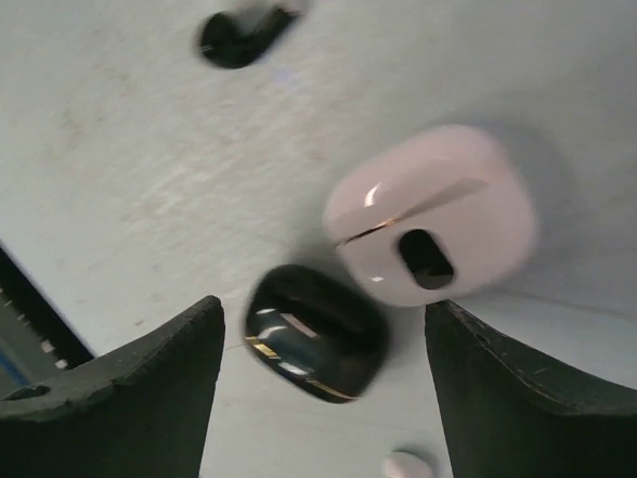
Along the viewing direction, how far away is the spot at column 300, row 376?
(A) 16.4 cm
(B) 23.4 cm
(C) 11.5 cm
A
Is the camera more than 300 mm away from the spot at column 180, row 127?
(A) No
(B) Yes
A
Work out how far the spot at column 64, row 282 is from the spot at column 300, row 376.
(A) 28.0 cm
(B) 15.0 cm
B
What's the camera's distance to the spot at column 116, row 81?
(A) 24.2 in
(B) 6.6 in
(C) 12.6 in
B
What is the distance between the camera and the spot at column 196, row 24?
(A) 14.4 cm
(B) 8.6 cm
A
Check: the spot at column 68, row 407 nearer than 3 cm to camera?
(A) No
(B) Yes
A
